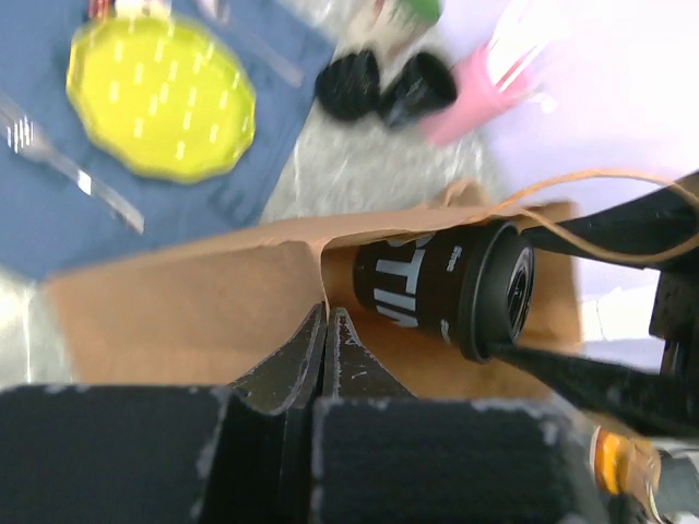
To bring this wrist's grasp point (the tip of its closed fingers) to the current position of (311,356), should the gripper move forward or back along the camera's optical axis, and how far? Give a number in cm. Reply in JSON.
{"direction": "back", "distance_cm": 5.3}

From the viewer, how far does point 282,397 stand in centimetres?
7.2

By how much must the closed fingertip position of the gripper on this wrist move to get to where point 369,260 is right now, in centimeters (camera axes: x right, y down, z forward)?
(2.1, -2.1, 14.4)

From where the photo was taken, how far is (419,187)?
69.9 cm

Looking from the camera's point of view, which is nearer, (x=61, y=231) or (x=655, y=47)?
(x=61, y=231)

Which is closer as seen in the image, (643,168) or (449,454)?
(449,454)

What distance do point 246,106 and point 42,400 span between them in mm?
545

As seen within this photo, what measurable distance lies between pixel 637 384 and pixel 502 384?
0.112m

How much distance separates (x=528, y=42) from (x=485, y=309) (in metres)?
0.554

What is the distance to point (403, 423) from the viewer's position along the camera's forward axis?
32 millimetres

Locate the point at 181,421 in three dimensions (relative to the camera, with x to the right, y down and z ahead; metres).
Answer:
(-0.013, 0.012, 0.032)

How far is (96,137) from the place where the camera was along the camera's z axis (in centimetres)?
42.4

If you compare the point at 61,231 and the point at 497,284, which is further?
the point at 61,231

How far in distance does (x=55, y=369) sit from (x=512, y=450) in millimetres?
457

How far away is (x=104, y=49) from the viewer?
45.3 cm

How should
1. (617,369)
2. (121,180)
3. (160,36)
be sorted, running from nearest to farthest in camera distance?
(617,369) → (121,180) → (160,36)

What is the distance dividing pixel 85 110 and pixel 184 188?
0.118m

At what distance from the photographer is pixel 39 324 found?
38.4 centimetres

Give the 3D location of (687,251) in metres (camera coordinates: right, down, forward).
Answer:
(0.170, -0.007, 0.211)

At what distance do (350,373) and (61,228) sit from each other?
1.377ft

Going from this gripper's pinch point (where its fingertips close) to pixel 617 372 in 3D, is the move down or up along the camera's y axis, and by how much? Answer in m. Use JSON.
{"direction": "down", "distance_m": 0.029}

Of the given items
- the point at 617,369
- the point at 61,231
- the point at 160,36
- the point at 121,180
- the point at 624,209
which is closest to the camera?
the point at 617,369

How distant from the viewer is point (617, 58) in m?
0.655

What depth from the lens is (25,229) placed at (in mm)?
385

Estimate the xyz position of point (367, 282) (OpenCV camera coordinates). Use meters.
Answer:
(0.013, 0.012, 0.295)

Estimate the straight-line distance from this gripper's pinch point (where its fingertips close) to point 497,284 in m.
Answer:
0.123

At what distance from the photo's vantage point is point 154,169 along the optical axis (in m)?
0.452
